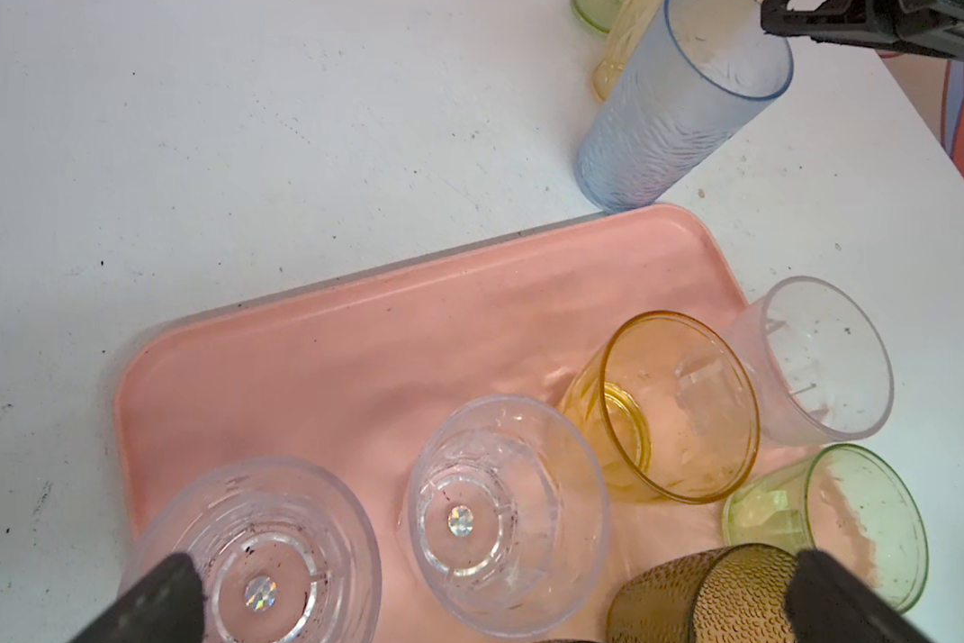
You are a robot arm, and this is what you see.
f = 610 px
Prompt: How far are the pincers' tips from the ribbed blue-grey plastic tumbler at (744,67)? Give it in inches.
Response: The ribbed blue-grey plastic tumbler at (744,67) is 14.1 inches away.

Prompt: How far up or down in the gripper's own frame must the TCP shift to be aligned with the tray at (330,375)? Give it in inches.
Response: The up/down move of the end effector in its own frame that lines it up with the tray at (330,375) is 4.6 inches down.

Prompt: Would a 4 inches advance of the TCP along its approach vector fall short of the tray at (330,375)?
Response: Yes.

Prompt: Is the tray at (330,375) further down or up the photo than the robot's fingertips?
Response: In the photo, the tray at (330,375) appears further up.

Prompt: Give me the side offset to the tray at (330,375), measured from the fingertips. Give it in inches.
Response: Just about 3.4 inches to the left.

